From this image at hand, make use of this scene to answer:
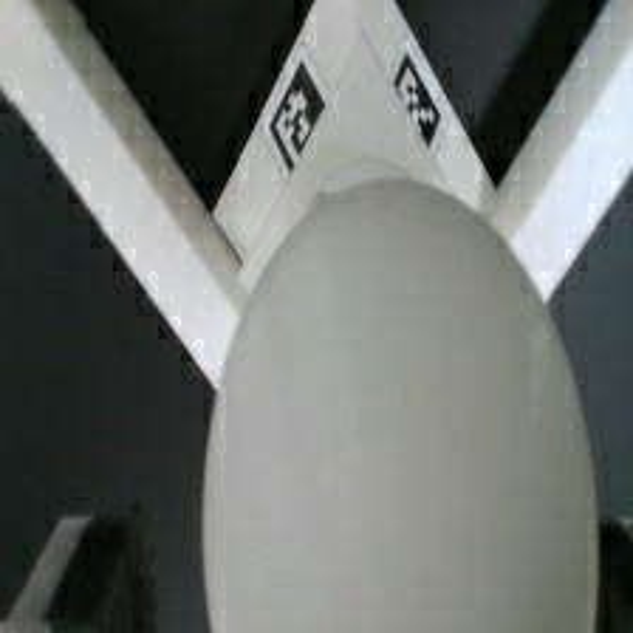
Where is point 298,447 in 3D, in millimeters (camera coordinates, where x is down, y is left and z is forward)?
(13, 4, 74)

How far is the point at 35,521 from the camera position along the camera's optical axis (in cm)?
22.5

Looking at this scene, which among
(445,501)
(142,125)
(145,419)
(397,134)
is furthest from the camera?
(145,419)

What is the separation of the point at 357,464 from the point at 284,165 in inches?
4.51

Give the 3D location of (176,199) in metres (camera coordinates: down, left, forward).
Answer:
(-0.024, 0.056, 0.173)

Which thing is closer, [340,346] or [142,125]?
[340,346]

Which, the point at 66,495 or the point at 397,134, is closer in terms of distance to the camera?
the point at 397,134

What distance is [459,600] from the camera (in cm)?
7.0

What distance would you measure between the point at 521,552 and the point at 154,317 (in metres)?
0.173

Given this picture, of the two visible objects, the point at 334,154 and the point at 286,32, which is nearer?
the point at 334,154

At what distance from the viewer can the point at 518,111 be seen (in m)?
0.187

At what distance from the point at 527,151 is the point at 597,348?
0.220 feet

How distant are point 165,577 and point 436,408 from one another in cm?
19.9

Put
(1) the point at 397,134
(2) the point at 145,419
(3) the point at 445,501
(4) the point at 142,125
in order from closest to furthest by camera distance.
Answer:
(3) the point at 445,501 → (1) the point at 397,134 → (4) the point at 142,125 → (2) the point at 145,419

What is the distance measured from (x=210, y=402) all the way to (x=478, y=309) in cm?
16.2

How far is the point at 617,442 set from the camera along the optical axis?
0.216 m

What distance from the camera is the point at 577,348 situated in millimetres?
207

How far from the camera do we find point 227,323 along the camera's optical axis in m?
0.175

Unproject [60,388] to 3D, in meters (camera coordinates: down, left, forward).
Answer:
(0.020, 0.123, 0.212)

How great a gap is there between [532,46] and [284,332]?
153 mm

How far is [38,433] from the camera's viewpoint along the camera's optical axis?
8.52 inches

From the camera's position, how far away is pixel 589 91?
165 mm

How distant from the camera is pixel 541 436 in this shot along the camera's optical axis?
72 millimetres
